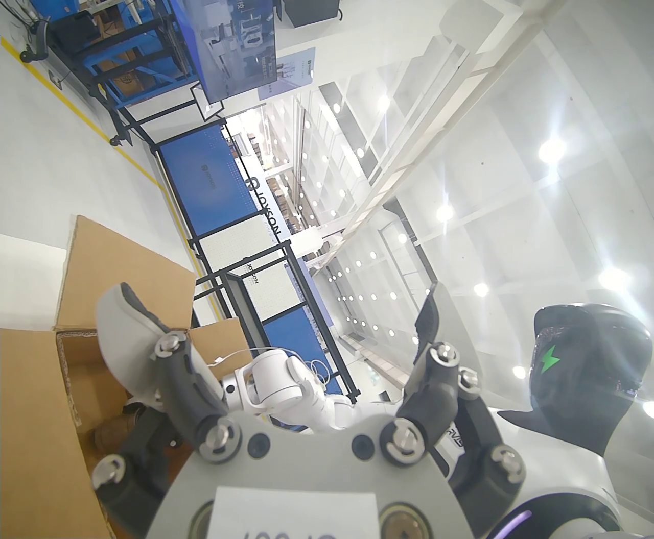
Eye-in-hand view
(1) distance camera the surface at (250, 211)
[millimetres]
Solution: 3379 mm
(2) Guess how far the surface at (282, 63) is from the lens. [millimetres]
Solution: 3041 mm
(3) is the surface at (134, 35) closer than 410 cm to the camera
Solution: yep
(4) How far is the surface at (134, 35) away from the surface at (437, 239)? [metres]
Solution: 5.295 m
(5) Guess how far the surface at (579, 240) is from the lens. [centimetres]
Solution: 380.4 cm
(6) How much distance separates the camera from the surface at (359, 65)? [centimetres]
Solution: 359.5 cm
